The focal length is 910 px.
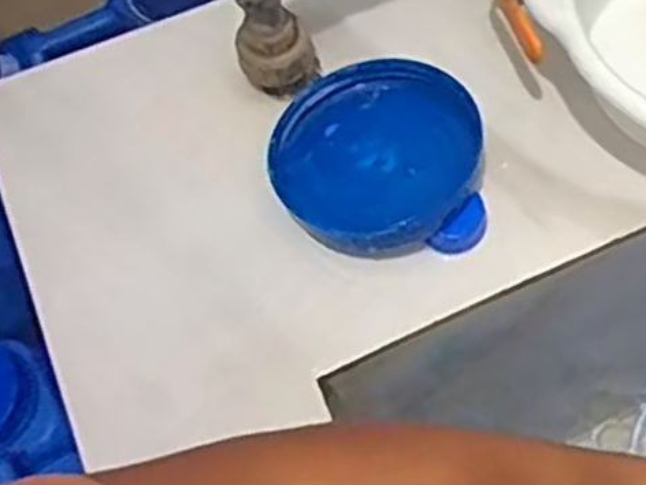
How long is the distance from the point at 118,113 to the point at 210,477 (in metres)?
0.336

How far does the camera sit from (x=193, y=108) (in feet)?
2.005

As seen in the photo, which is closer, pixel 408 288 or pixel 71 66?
pixel 408 288

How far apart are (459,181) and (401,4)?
0.504ft

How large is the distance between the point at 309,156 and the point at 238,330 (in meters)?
0.112

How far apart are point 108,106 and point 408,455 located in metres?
0.356

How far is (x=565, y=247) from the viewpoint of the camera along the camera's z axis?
1.748ft

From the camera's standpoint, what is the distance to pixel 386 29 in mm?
605

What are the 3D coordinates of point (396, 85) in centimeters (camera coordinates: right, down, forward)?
(4.5, -9.6, 55.7)

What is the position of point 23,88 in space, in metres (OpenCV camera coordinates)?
(-0.191, -0.100, 0.616)

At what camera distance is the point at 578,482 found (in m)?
0.359

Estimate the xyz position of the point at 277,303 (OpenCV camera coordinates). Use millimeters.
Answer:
(-26, 35, 539)

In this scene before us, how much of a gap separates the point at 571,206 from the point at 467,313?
0.094 m

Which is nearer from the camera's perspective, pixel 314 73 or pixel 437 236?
pixel 437 236

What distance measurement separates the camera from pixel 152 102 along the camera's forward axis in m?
0.612

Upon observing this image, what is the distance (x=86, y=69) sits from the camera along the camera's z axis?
61.8 centimetres

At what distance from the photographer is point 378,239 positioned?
1.663ft

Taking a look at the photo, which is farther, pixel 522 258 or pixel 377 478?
pixel 522 258

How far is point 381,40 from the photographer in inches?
23.79

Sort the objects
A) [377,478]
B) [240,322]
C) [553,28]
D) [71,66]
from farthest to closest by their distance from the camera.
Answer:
1. [71,66]
2. [240,322]
3. [553,28]
4. [377,478]

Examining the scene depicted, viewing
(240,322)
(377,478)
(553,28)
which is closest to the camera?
(377,478)

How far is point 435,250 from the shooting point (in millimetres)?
527

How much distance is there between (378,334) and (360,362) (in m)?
0.019
